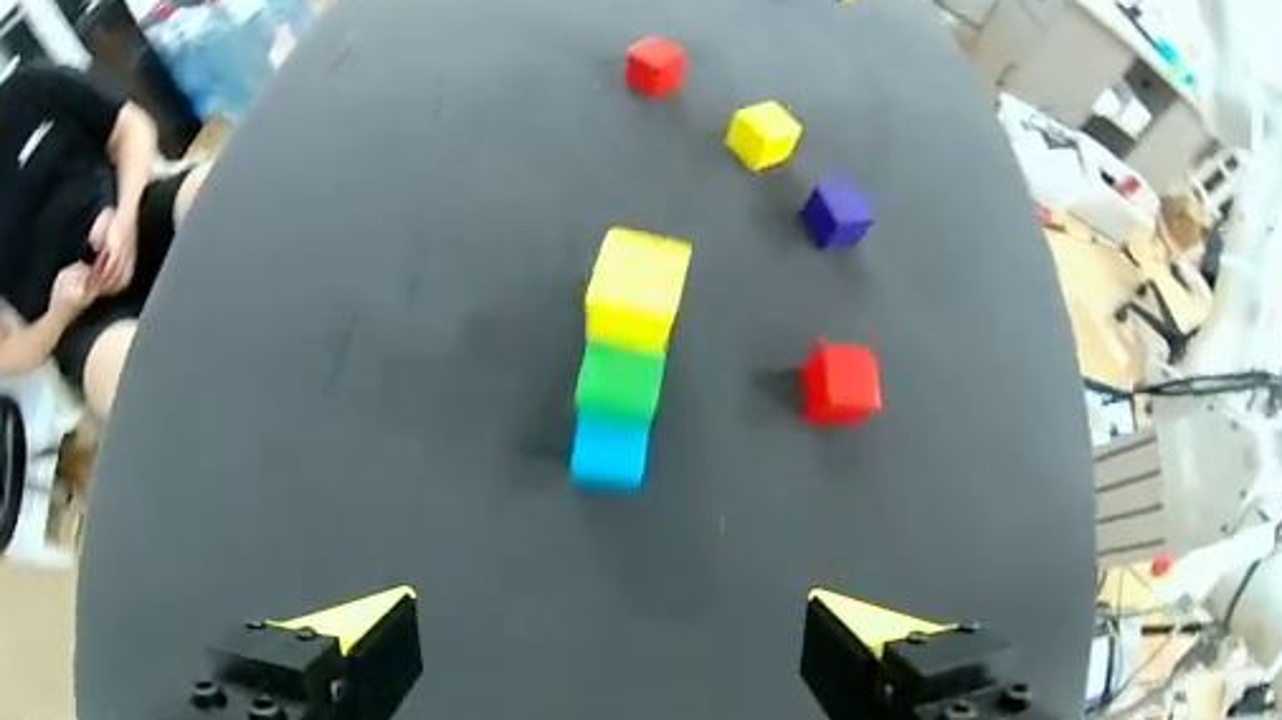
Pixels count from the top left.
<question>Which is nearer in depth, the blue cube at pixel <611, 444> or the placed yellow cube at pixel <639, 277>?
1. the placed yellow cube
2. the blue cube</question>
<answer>1</answer>
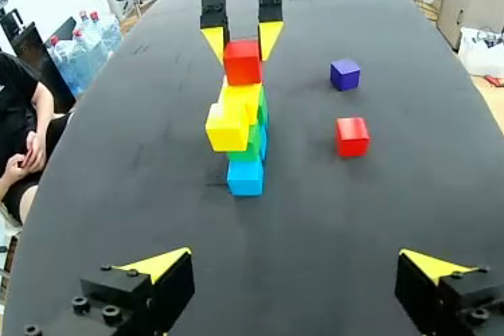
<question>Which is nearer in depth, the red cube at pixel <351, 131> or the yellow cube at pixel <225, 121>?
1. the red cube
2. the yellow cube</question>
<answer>2</answer>
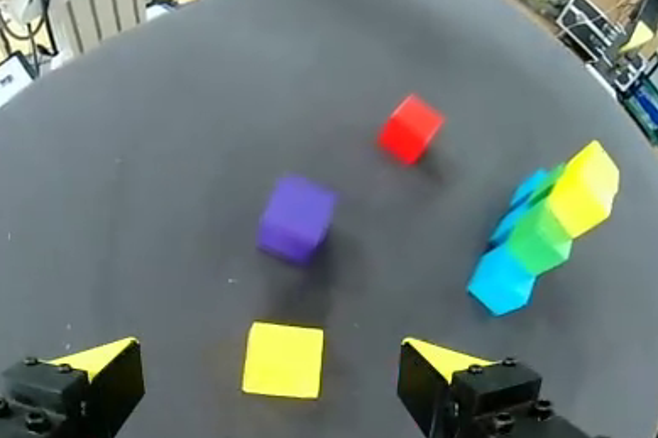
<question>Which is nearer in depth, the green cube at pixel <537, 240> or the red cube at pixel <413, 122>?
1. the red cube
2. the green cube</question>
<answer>2</answer>
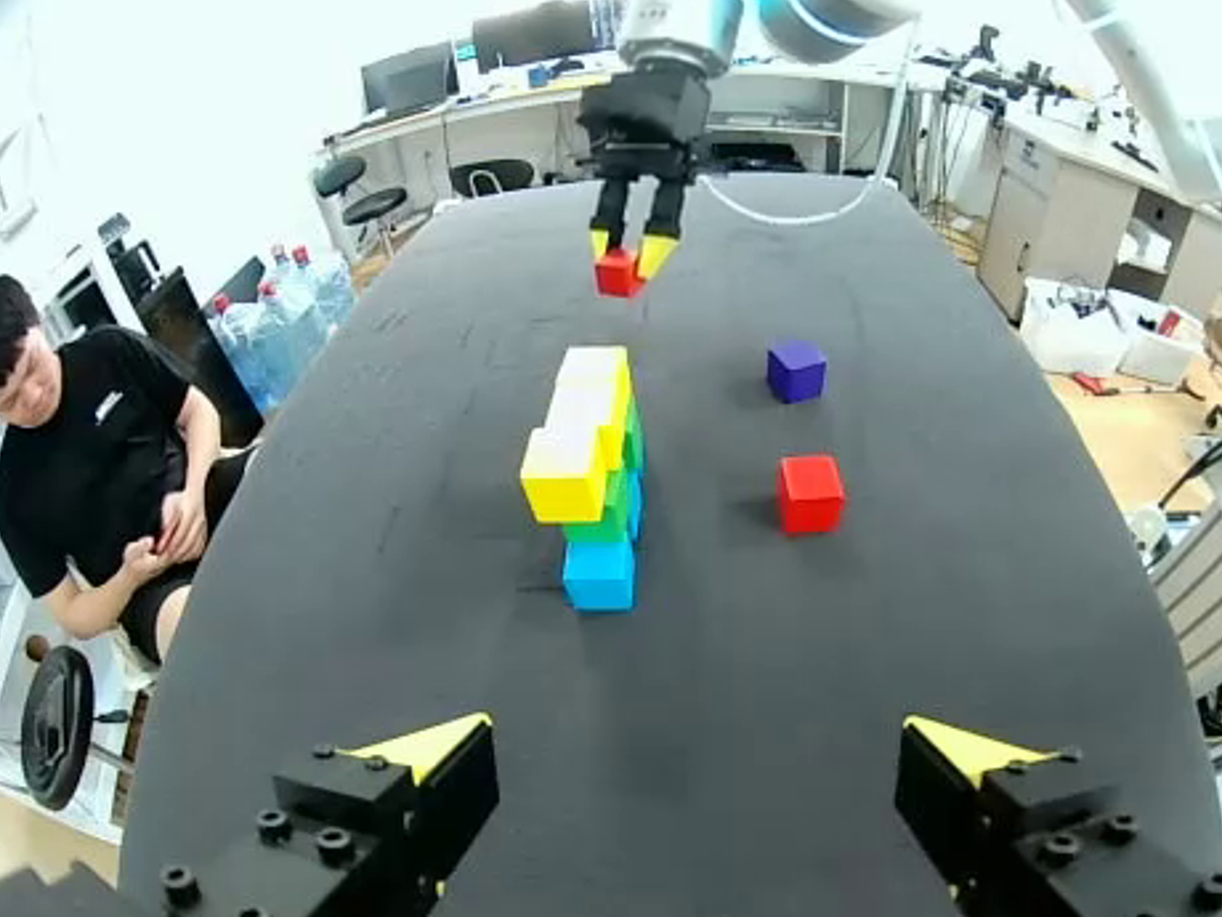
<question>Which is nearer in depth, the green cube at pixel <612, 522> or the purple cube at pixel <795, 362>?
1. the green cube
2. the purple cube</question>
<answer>1</answer>
